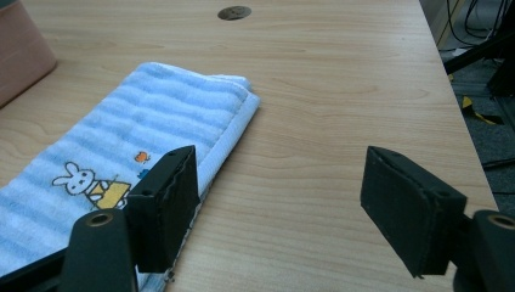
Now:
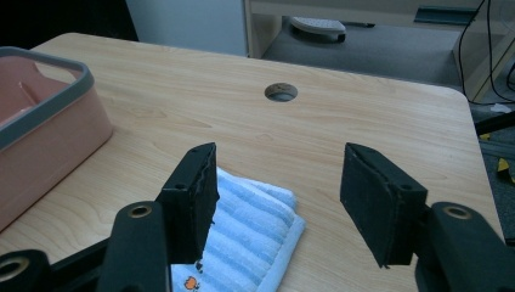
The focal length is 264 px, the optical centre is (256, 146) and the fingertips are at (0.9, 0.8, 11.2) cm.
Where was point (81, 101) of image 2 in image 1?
[7, 14]
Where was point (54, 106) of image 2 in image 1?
out of view
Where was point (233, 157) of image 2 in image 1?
[187, 66]
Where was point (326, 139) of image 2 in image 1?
[281, 41]
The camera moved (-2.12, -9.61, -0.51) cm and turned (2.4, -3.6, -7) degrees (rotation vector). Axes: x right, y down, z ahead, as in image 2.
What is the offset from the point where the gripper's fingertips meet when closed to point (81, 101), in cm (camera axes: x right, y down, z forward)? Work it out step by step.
In image 1: (7, 14)
Lens distortion: small
Corrected for the turn = (7, 14) rotated by (-2.4, 3.6, 7) degrees = (57, 8)
Disparity in y = 8 − 101 = -93 px
Pixels from centre = 8 − 146 = -138 px
Depth = (focal length × move down − pixels from centre × move ahead) / disparity = (264 × (-9.61) − (-138) × (-0.51)) / (-93) = (-2537.04 − 70.38) / (-93) = -2607.42 / (-93) = 28.0 cm
Right of the camera = (x − centre x) × depth / focal length = (81 − 256) × 28.0 / 264 = -18.6 cm
Down from the camera = (y − centre y) × depth / focal length = (101 − 146) × 28.0 / 264 = -4.8 cm
Offset = (right, down, depth) − fingertips = (-18.6, -4.8, 28.0) − (0.9, 0.8, 11.2) = (-19.5, -5.6, 16.8) cm
Between the fingers? no
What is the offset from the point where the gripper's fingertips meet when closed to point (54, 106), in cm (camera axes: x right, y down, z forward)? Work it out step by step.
In image 1: out of view, so can't triangulate
Depth ≈ 25.5 cm
Right of the camera ≈ -19.7 cm
Down from the camera ≈ -3.9 cm
Offset = (right, down, depth) − fingertips = (-19.7, -3.9, 25.5) − (0.9, 0.8, 11.2) = (-20.6, -4.7, 14.3) cm
Between the fingers? no
